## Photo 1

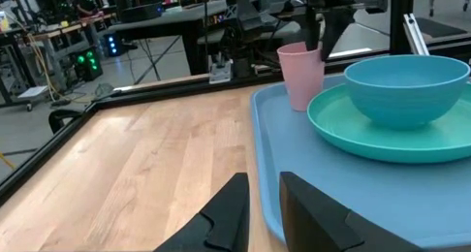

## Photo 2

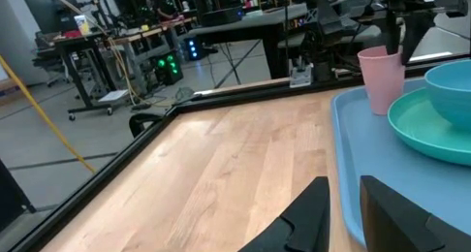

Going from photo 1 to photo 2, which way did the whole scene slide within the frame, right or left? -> right
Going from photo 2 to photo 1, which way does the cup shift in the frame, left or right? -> left
